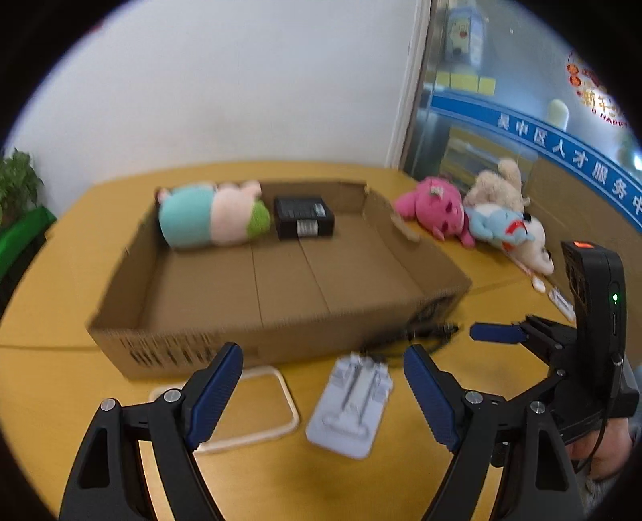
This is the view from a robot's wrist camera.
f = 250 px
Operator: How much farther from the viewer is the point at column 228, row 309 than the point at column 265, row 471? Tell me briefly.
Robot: 13.2 cm more distance.
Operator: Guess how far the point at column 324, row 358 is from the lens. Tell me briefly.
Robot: The depth is 27.7 cm.
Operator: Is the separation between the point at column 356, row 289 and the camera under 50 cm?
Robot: Yep.
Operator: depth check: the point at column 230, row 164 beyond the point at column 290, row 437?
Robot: Yep.
